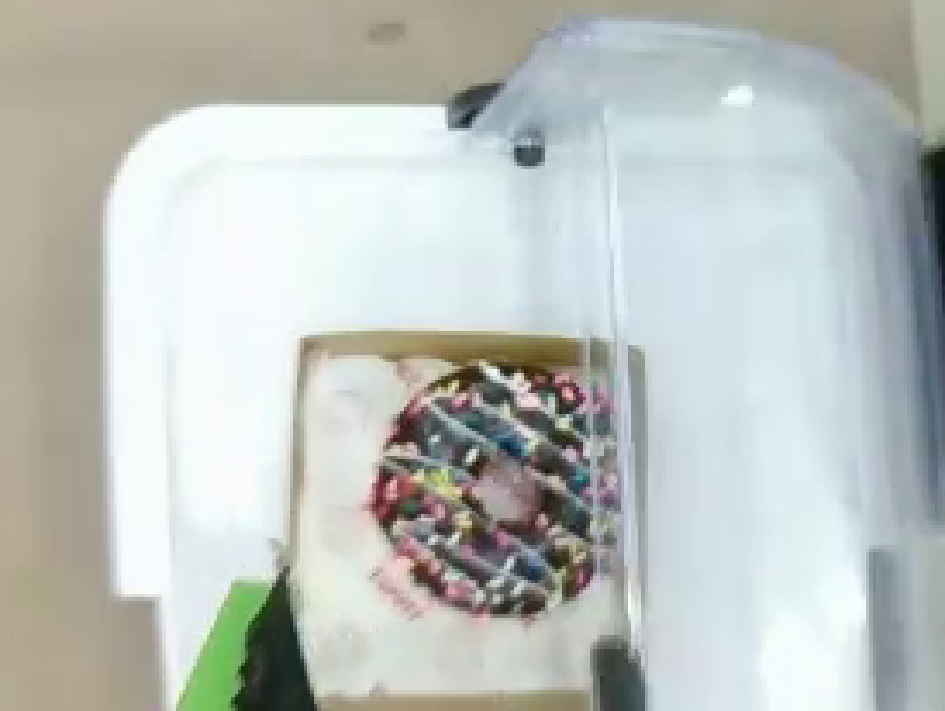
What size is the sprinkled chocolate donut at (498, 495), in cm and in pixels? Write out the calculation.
Real size ~ 9.1 cm
Edge pixels: (494, 364), (494, 616)
Size in pixels = 616 - 364 = 252 px
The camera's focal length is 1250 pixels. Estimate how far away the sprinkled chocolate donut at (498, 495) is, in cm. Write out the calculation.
Distance = focal length * real size / size in pixels = 1250 * 9.1 / 252 = 45.1 cm
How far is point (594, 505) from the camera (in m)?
0.442
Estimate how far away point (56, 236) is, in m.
0.450
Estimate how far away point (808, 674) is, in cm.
48.8
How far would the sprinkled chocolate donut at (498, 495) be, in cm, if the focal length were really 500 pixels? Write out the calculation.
Distance = focal length * real size / size in pixels = 500 * 9.1 / 252 = 18.1 cm
